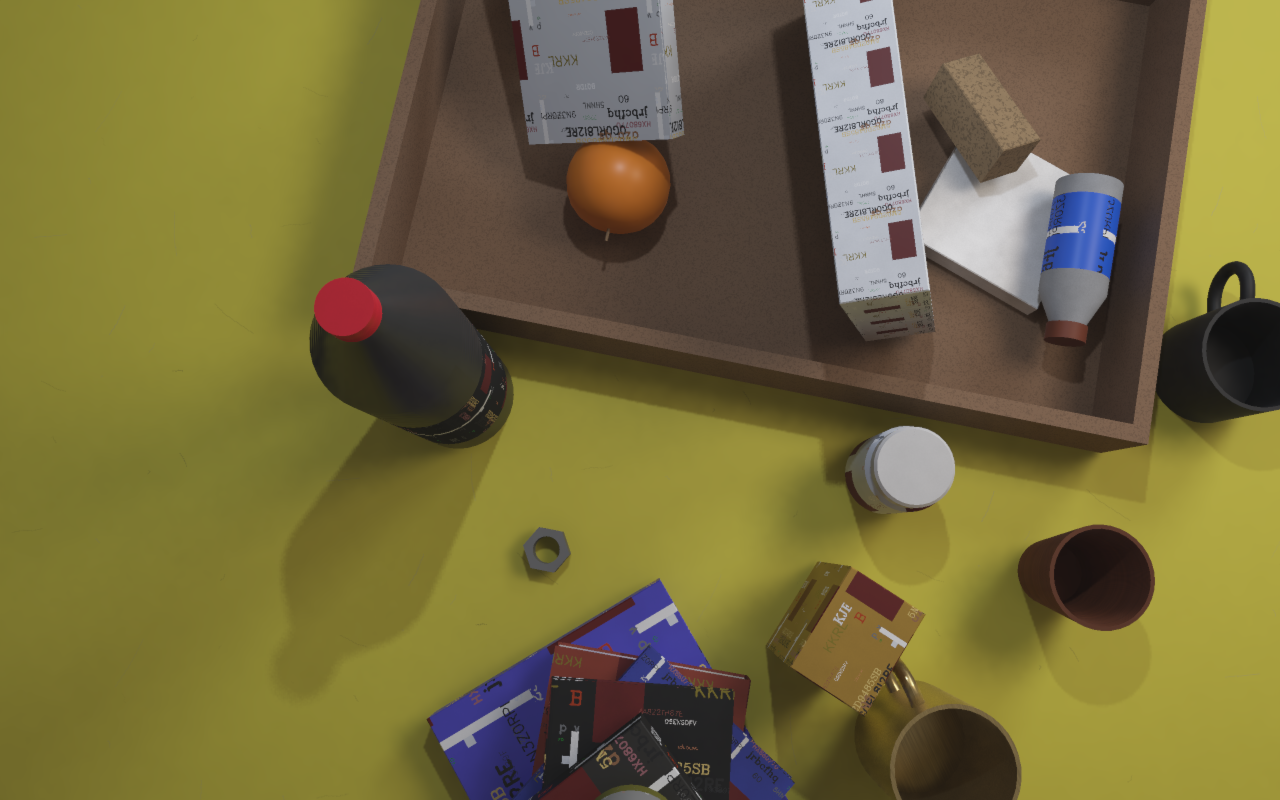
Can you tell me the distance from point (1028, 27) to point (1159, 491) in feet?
1.322

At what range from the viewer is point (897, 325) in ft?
2.378

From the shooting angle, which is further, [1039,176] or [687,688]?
[1039,176]

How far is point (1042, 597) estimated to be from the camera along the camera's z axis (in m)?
0.725

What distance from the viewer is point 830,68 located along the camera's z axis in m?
0.621

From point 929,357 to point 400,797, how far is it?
0.542 meters

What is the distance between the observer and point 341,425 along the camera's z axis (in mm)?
797

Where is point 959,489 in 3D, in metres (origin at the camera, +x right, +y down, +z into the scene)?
(0.256, 0.072, 0.787)

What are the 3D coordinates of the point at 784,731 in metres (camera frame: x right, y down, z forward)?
(0.112, 0.257, 0.762)

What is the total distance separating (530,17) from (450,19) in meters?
0.113

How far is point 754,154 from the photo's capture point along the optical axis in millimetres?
823

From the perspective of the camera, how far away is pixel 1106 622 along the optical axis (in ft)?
2.282

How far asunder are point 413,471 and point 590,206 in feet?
0.835

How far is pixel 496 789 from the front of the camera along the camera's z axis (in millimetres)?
722

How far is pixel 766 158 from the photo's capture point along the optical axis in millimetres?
823

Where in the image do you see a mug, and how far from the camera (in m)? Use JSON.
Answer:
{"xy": [934, 745], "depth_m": 0.756}

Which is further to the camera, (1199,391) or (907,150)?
(1199,391)
